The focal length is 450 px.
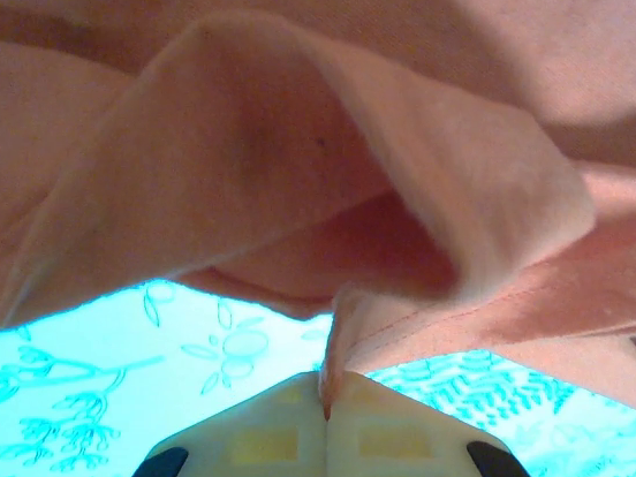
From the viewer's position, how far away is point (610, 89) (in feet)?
0.351

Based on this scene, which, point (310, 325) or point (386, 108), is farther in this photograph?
point (310, 325)

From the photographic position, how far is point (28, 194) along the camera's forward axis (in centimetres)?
8.1

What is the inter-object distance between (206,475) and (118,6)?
75mm

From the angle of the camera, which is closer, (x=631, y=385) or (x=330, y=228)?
(x=330, y=228)

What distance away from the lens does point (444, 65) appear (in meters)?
0.094

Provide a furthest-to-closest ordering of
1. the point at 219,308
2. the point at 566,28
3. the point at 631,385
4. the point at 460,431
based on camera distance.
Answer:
the point at 631,385 > the point at 219,308 > the point at 566,28 > the point at 460,431

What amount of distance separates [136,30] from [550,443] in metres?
0.243

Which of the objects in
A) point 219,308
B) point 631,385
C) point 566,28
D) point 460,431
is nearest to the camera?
point 460,431

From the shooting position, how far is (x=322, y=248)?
0.101 m

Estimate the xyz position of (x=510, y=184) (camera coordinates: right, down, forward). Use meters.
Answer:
(0.040, -0.011, 0.092)

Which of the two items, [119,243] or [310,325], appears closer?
[119,243]

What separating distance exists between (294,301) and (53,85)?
0.219ft

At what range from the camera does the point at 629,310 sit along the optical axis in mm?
124

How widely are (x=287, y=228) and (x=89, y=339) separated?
64mm

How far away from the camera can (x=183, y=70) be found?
0.238 ft

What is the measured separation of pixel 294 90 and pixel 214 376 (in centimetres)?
9.1

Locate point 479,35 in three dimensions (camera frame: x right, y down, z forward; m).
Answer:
(0.034, -0.043, 0.093)

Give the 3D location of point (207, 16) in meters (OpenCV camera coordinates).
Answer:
(-0.019, -0.038, 0.075)

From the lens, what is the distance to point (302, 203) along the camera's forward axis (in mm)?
89

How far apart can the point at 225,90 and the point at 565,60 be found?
0.077 m

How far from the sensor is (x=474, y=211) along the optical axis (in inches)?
3.39

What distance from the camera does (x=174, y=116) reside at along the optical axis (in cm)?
7.4
